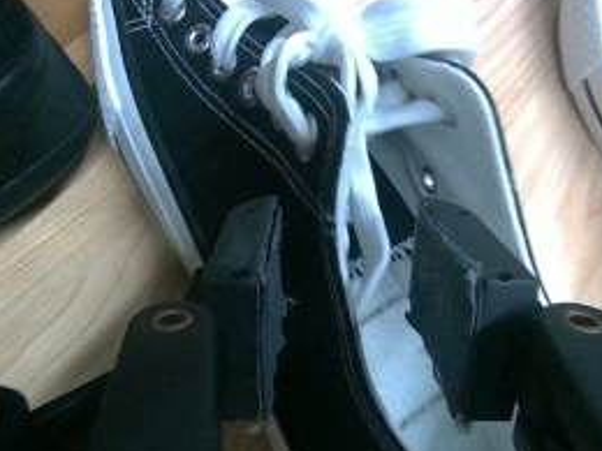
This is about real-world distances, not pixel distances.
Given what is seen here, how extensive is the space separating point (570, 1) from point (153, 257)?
0.205 meters

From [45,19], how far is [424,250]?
18.4 cm

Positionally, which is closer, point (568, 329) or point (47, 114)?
point (568, 329)

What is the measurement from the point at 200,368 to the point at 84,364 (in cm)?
11.0

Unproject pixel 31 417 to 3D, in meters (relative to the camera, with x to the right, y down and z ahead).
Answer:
(-0.033, 0.023, 0.061)

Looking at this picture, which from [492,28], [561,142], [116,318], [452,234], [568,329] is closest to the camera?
[568,329]

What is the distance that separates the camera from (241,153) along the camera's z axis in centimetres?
13.6

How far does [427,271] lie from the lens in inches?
3.84

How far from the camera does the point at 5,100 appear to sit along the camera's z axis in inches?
5.11

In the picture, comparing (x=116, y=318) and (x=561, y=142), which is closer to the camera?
(x=116, y=318)

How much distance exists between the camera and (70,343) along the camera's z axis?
0.514 ft

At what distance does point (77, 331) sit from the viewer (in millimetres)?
158

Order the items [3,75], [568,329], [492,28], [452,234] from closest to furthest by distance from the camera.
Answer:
[568,329] < [452,234] < [3,75] < [492,28]

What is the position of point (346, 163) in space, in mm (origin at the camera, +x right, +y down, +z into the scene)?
(10, -13, 107)

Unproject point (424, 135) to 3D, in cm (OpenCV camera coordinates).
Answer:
(3.9, -2.8, 15.7)

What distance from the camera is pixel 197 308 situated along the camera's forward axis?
2.89 inches

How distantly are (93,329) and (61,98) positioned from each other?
7.2cm

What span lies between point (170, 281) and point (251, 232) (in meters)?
0.085

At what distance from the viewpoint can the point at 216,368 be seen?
0.063 metres

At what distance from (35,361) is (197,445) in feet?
0.413

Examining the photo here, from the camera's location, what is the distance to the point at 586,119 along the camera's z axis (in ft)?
0.690

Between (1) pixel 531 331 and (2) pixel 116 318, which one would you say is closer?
(1) pixel 531 331

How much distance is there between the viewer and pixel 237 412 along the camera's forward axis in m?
0.080
